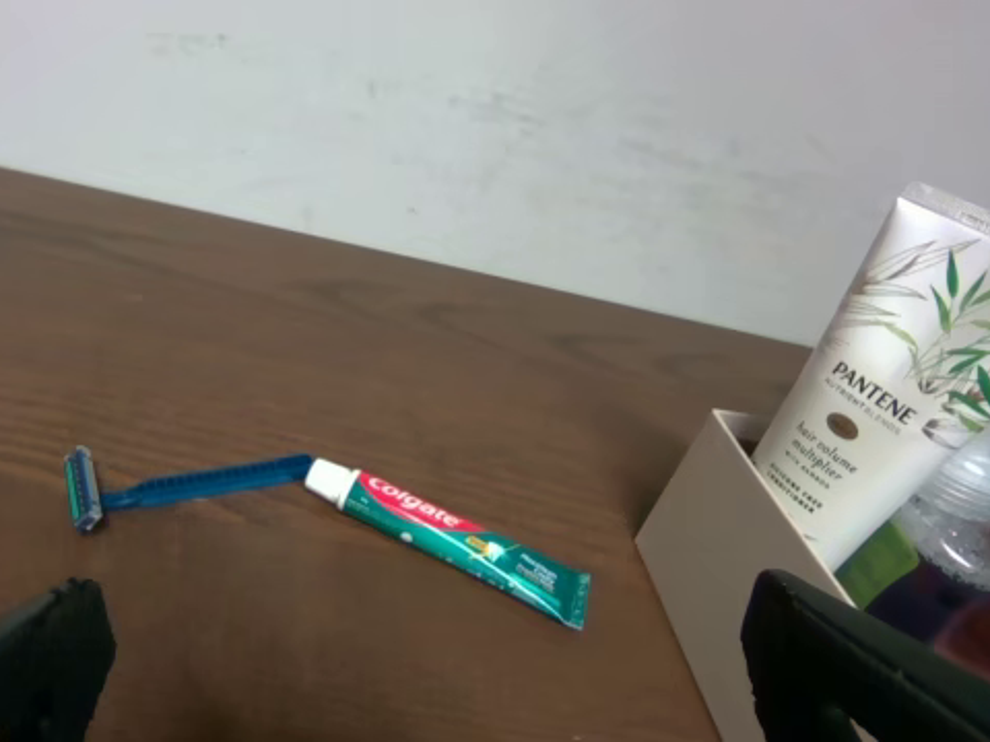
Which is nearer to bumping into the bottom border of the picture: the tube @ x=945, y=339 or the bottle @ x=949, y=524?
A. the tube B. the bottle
B

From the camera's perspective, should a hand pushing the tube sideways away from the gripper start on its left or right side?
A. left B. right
A

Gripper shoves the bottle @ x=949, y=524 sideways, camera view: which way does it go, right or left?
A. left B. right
B

